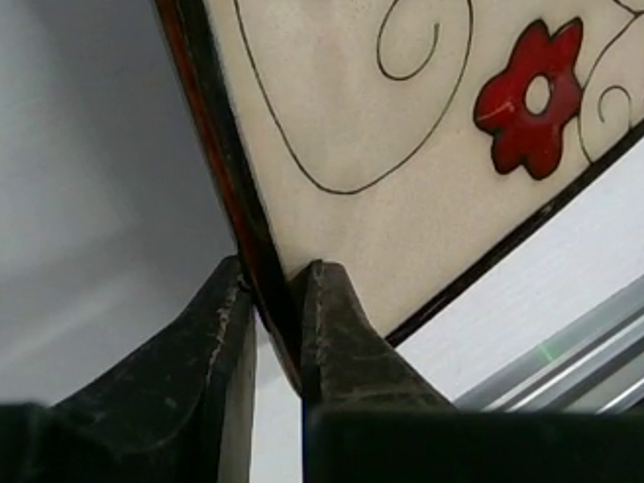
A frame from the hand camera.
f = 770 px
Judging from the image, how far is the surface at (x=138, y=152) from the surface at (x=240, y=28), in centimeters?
~5.8cm.
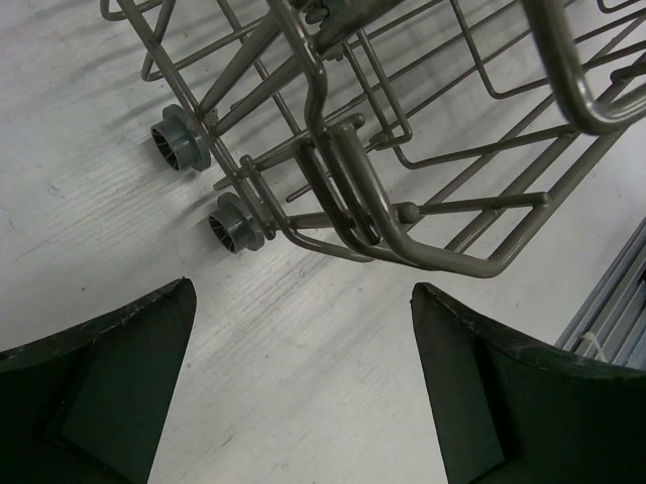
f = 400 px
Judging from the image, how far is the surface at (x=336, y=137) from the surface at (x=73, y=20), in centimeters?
~19.1cm.
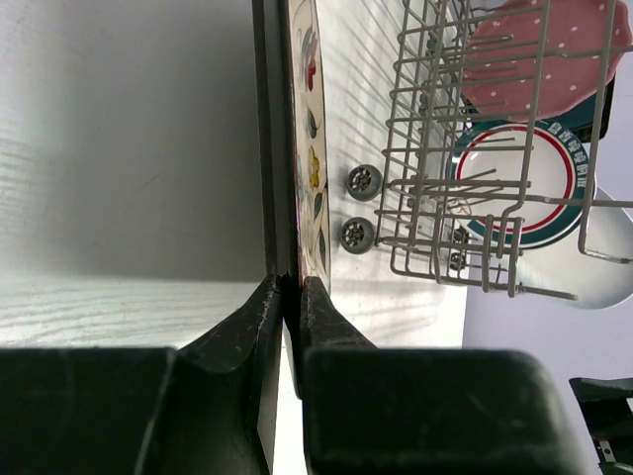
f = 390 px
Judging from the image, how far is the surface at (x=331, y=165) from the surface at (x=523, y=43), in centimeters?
~35.8cm.
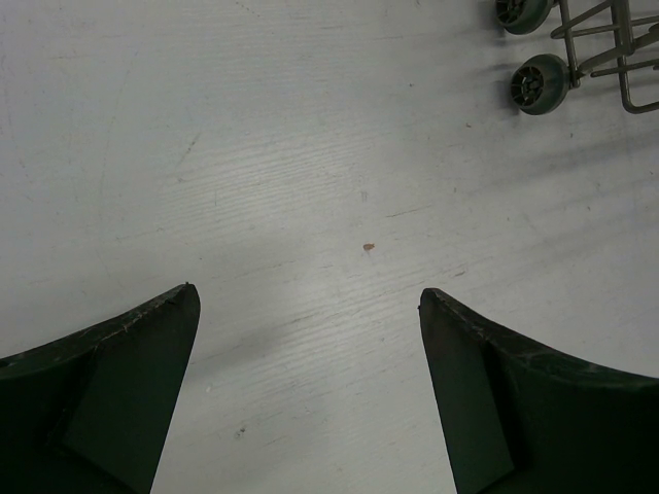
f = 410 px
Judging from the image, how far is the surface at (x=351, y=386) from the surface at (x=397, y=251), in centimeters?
~8.2cm.
